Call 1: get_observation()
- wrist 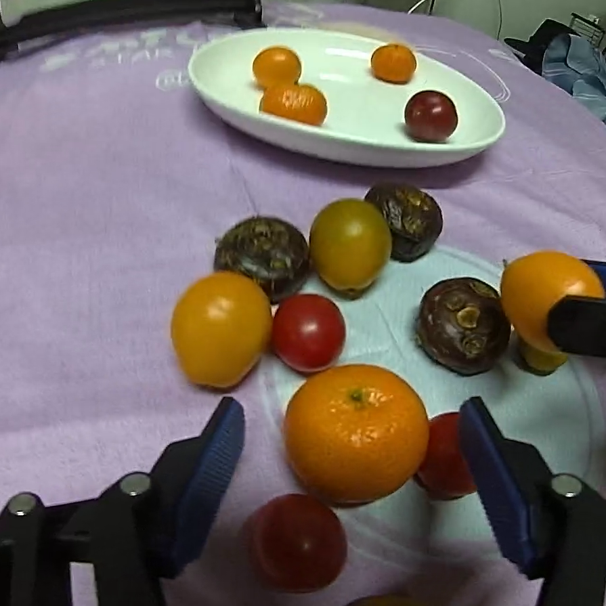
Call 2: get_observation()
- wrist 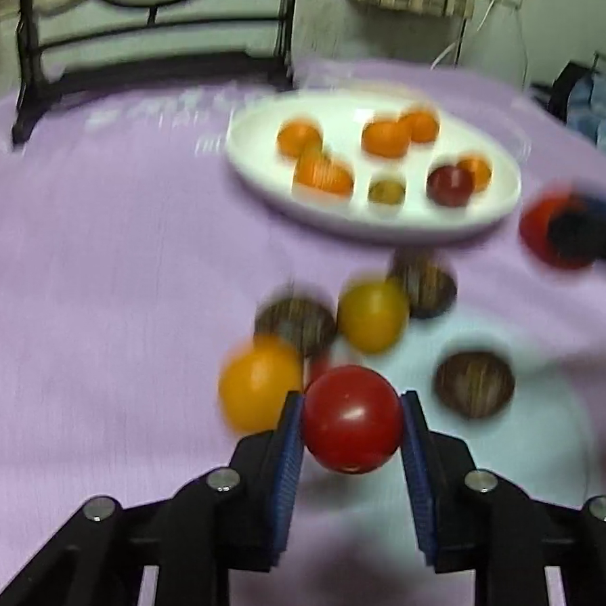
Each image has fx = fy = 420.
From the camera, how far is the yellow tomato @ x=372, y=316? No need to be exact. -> Roughly 19 cm.
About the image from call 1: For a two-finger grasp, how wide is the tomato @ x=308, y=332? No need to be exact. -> Roughly 3 cm.
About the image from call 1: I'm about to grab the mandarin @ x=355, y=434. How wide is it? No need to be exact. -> Roughly 4 cm.
